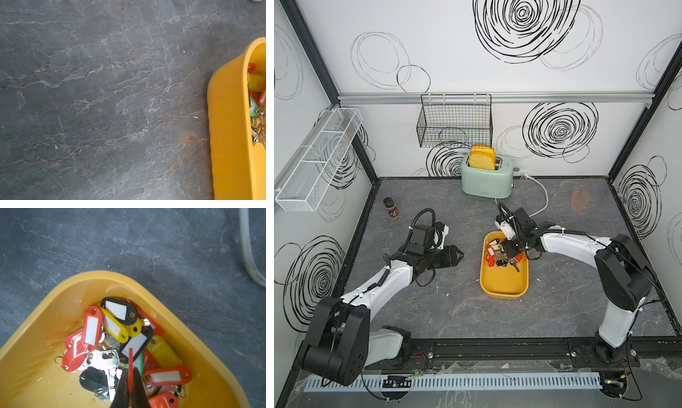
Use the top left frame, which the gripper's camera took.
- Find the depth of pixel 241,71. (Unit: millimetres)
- 151 mm
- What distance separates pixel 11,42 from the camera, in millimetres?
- 155 mm
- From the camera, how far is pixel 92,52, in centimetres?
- 17.2 cm
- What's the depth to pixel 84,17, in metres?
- 0.175 m
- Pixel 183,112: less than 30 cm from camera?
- yes
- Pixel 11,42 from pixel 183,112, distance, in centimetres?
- 15.0 cm
